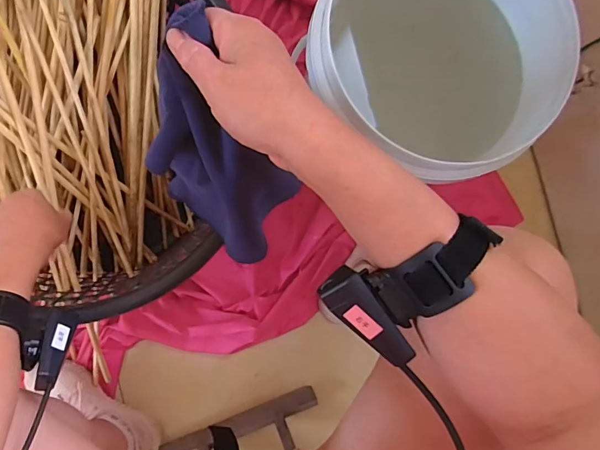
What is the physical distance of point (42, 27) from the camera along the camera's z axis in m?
0.470

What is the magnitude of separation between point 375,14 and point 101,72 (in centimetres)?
41.8

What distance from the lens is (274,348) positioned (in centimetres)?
72.5

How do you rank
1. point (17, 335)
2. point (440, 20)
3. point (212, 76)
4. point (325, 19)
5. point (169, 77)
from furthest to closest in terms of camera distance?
point (440, 20), point (325, 19), point (17, 335), point (169, 77), point (212, 76)

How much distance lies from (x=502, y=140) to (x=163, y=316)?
549 millimetres

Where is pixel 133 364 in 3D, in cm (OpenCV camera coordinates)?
(-28.2, 23.6, 67.8)

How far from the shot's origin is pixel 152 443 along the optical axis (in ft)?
2.127

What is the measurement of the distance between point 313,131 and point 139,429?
0.589m

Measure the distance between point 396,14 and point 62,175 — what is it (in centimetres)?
53.8

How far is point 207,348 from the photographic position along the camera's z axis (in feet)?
2.229

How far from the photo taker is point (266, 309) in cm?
68.9

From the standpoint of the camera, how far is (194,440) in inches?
26.40

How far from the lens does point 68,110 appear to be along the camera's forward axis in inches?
20.40

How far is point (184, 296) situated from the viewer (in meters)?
0.695

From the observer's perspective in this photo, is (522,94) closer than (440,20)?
Yes

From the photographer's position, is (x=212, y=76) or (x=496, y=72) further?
(x=496, y=72)

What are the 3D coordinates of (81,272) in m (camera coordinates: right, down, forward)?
(-0.335, 0.073, 0.607)

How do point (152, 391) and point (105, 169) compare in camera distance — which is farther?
point (152, 391)

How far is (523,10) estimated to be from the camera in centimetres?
53.4

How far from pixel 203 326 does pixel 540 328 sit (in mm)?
531

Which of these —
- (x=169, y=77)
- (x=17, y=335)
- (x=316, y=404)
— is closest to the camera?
(x=169, y=77)

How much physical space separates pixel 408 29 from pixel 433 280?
0.525 m

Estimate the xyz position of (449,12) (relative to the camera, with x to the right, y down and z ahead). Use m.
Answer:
(0.202, -0.293, 0.609)
